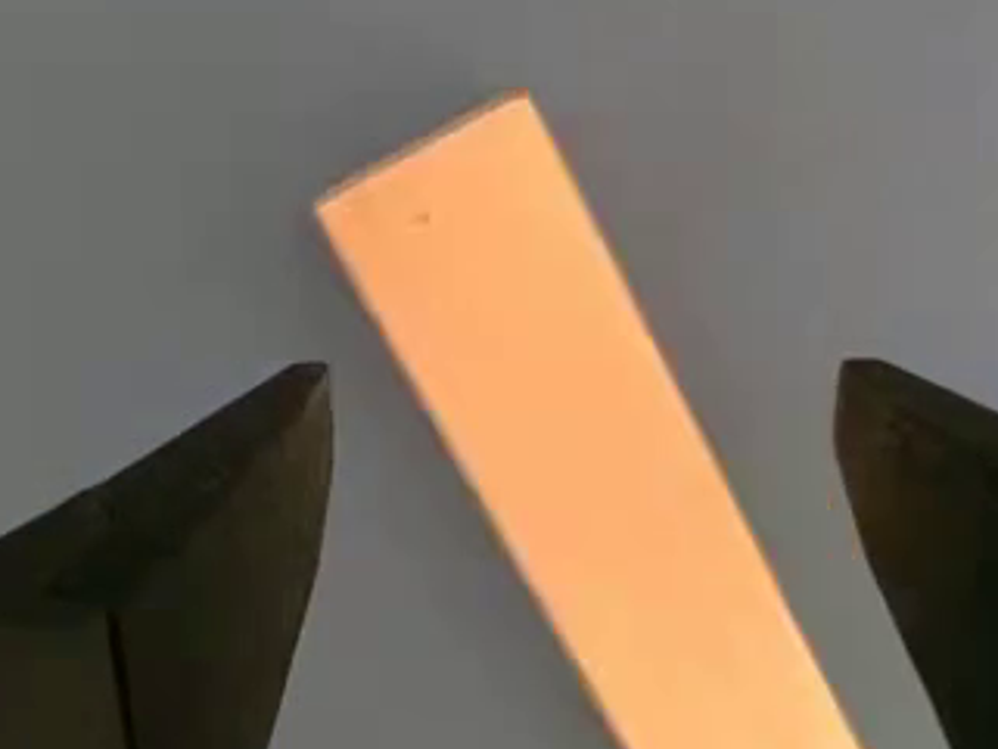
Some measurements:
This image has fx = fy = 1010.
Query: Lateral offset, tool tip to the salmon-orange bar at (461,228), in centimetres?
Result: Measured sideways from the fingers, the position of the salmon-orange bar at (461,228) is 1.3 cm left.
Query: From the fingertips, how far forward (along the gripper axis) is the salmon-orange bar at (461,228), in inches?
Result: The along-axis distance from the fingertips to the salmon-orange bar at (461,228) works out to 1.1 in.
